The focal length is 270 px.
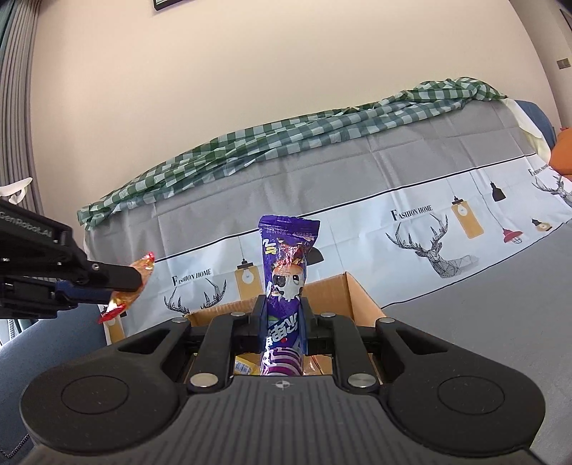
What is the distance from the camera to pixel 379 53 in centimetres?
78.8

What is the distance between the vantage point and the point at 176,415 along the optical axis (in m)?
0.044

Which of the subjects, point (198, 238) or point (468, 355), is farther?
point (198, 238)

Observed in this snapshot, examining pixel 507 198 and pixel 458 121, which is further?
pixel 458 121

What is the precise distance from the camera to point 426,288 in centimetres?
52.3

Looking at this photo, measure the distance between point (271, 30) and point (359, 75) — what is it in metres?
0.374

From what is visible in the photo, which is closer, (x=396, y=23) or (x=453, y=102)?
(x=453, y=102)

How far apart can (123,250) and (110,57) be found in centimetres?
83.7

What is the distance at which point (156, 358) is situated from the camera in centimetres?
6.4

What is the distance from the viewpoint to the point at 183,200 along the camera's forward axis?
708 millimetres

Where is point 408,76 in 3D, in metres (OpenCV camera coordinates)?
(0.475, -0.626, 0.797)

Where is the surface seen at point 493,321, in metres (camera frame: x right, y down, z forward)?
(0.342, 0.133, 0.321)

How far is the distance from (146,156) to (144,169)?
0.045 m

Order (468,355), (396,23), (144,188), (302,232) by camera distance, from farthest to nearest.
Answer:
1. (396,23)
2. (144,188)
3. (302,232)
4. (468,355)

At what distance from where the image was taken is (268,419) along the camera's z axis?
0.148 ft

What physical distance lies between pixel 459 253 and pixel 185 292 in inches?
28.36

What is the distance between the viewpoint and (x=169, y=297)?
0.675 meters

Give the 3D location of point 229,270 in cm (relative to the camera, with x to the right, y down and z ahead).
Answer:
(-14.0, 7.7, 68.0)

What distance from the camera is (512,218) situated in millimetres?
569

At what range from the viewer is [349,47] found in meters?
0.788

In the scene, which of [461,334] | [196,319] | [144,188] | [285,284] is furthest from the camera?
[144,188]

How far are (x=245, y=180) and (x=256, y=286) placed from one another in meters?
0.283

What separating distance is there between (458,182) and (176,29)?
1148mm
